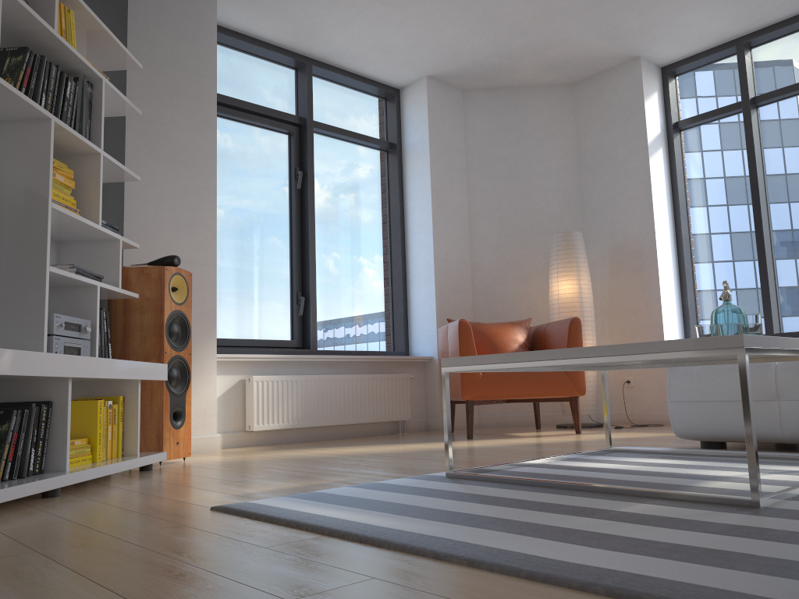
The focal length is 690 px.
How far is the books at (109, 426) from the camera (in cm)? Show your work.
Endpoints: (108, 396), (108, 459)
Real size ≈ 28.0 cm
Size in the image = 459 - 396 = 63 px
Depth = focal length × real size / size in the image = 690 × 28.0 / 63 = 306.7 cm
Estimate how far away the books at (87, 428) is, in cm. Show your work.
Endpoints: (90, 400), (92, 462)
Real size ≈ 26.3 cm
Size in the image = √((92 - 90)² + (462 - 400)²) = 62 px
Depth = focal length × real size / size in the image = 690 × 26.3 / 62 = 292.7 cm
